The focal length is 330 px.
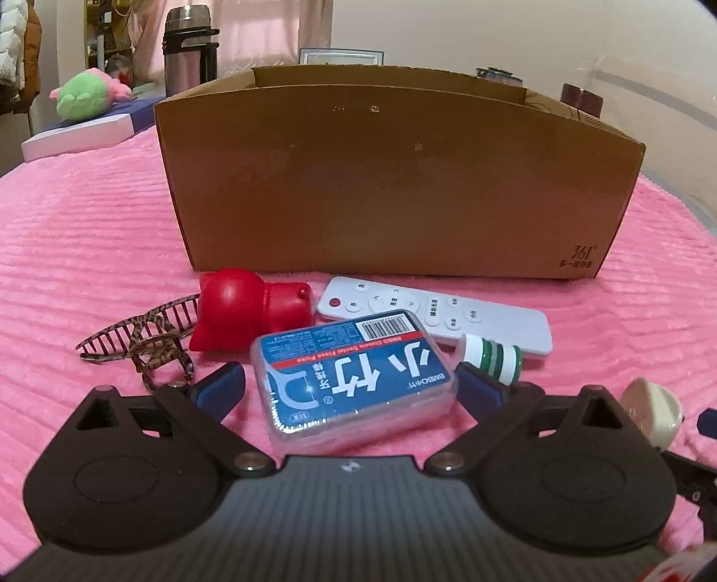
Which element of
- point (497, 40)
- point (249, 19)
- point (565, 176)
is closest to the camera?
point (565, 176)

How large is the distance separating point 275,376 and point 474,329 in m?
0.116

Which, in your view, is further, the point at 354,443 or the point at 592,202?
the point at 592,202

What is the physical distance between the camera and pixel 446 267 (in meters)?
0.231

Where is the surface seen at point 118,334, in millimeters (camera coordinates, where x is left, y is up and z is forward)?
(141, -30, 166)

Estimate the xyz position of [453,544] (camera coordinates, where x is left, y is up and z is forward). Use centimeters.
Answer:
(-1.6, -4.0, 3.8)

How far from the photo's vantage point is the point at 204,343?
0.538 ft

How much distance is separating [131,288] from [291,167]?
153 mm

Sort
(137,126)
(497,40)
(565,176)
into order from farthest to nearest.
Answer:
(497,40) → (137,126) → (565,176)

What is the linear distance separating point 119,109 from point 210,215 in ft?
2.360

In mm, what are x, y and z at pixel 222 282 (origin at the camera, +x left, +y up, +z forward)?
(68, 1, 169)

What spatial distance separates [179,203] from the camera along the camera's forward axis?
0.197 metres

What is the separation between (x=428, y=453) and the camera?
13.8cm

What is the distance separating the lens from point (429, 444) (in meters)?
0.141

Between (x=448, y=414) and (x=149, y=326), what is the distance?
0.609ft

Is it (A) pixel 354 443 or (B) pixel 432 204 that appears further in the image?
(B) pixel 432 204

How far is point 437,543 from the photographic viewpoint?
1.54 inches

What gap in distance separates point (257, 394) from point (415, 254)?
0.445ft

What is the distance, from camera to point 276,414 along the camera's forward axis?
12.0 cm

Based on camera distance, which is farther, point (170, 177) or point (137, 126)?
point (137, 126)

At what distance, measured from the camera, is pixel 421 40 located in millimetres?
1099

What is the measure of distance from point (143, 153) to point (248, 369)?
49.7cm

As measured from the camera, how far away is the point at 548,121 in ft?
0.506
